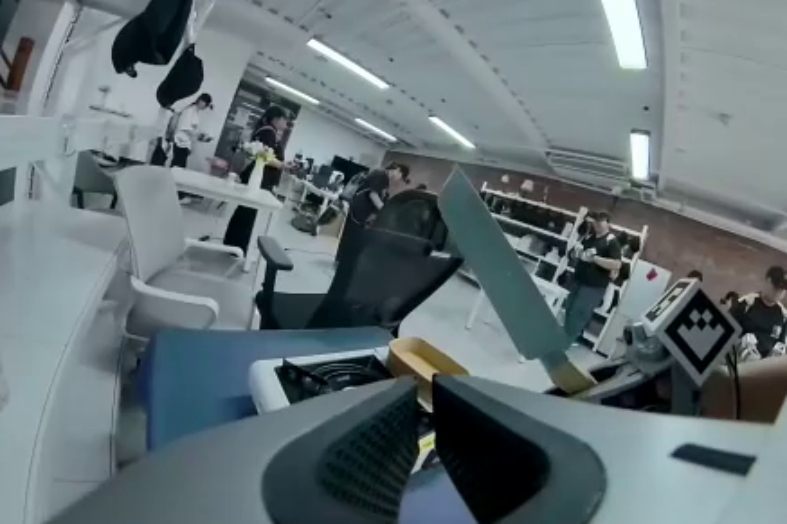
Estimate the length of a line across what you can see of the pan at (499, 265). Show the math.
Actual span ≈ 3.9 cm
Edge pixels: (490, 300), (530, 275)
Span in the image = √((530 − 490)² + (300 − 275)²) = 47 px
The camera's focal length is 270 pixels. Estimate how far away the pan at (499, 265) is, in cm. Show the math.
Depth = focal length × actual span ÷ span in the image = 270 × 3.9 ÷ 47 = 22.4 cm
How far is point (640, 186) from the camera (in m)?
3.55
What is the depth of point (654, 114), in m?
2.23
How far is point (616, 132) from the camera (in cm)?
296.1
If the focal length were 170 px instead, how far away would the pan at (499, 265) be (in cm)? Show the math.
Depth = focal length × actual span ÷ span in the image = 170 × 3.9 ÷ 47 = 14.1 cm
